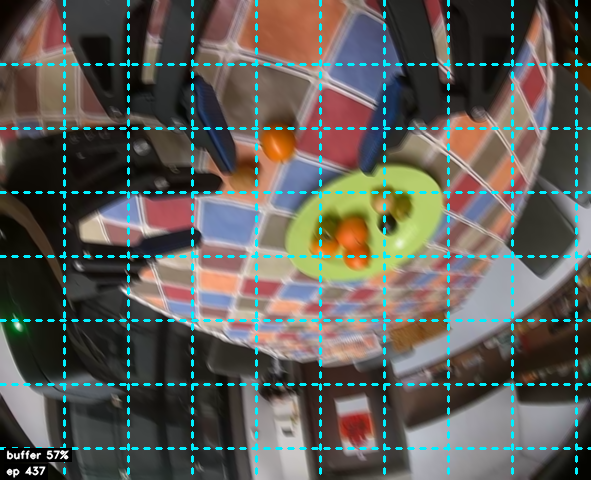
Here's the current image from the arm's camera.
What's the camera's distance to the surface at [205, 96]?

69 mm

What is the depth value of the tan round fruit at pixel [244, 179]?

201 mm

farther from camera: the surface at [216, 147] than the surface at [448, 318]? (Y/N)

N

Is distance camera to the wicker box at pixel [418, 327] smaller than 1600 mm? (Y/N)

Y

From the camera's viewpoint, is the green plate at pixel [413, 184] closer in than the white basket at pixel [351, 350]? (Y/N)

Y

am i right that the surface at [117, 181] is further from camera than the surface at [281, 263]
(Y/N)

N

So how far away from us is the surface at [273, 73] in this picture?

149 mm

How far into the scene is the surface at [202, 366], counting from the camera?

1486 mm

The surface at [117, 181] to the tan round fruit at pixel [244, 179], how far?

125 mm

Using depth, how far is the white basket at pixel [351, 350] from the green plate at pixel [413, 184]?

731 mm

